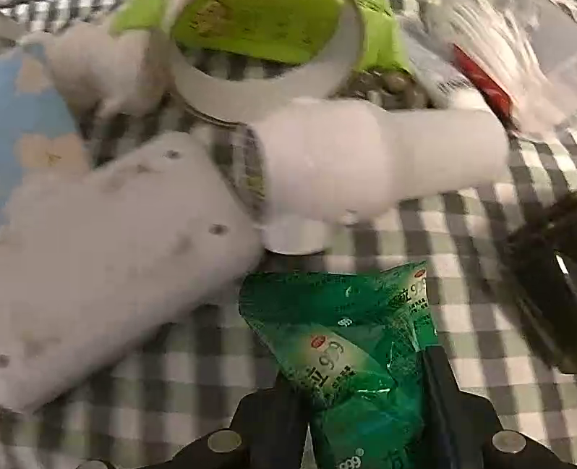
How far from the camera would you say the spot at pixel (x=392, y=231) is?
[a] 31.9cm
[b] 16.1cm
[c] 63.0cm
b
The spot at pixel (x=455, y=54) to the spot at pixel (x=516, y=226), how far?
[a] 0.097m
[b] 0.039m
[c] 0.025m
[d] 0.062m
a
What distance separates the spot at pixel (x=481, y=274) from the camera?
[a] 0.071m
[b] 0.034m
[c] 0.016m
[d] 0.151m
d
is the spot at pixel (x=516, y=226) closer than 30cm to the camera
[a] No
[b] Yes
b
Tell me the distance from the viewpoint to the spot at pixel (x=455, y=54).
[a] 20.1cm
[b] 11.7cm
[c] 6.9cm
a
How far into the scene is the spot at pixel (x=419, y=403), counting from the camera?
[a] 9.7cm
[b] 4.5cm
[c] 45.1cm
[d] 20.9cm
a
